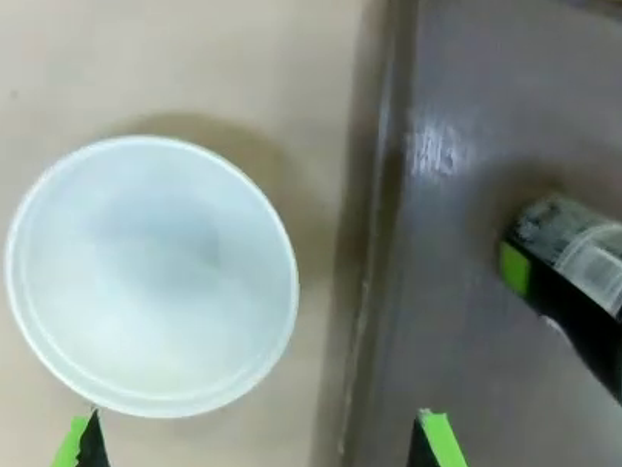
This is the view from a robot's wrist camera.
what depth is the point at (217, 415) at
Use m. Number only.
0.274
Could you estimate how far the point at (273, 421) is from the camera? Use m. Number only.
0.277
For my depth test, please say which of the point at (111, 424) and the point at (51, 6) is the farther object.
point at (111, 424)
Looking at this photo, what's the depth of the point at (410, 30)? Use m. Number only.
0.225
